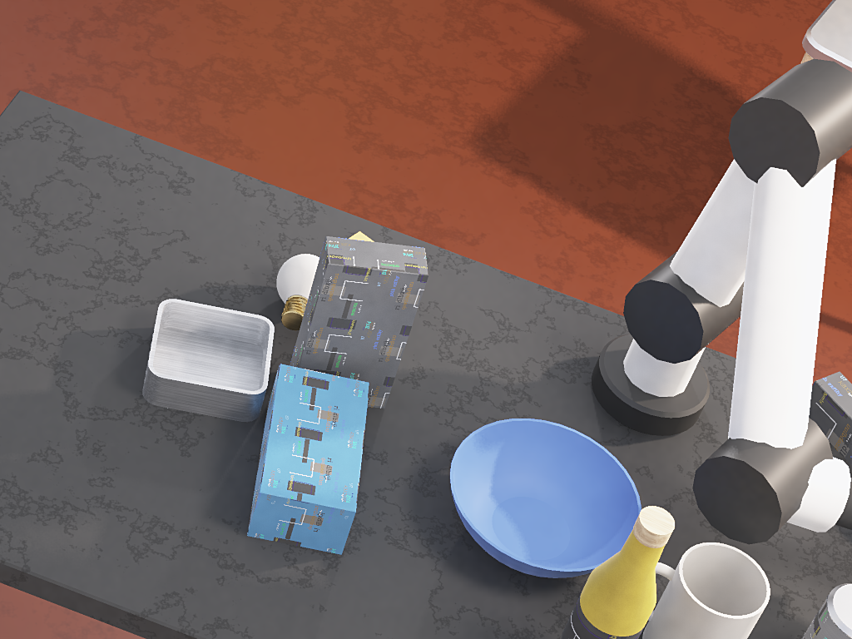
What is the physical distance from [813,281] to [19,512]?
2.403 ft

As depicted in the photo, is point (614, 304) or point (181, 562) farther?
point (614, 304)

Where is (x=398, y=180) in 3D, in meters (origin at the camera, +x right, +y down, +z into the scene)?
(-0.049, -0.241, 3.423)

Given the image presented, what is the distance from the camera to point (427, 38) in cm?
375.0

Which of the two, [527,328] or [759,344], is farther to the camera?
[527,328]

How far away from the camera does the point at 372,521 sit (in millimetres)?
1823

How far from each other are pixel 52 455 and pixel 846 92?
786 millimetres

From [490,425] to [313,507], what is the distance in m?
0.215

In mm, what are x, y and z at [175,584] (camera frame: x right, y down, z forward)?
(-219, 231, 1716)

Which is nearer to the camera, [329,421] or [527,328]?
[329,421]

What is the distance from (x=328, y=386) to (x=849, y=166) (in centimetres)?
216.8

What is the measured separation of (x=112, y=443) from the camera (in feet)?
5.954

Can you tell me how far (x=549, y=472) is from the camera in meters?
1.898

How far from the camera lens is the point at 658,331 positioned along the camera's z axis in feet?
6.293

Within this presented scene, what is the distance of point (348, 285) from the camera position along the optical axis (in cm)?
180.8

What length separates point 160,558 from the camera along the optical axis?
1732 mm

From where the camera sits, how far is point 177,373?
6.212 feet

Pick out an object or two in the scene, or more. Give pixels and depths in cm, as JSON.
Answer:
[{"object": "box", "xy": [309, 460], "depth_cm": 177.3}, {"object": "mug", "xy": [715, 588], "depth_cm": 179.8}]
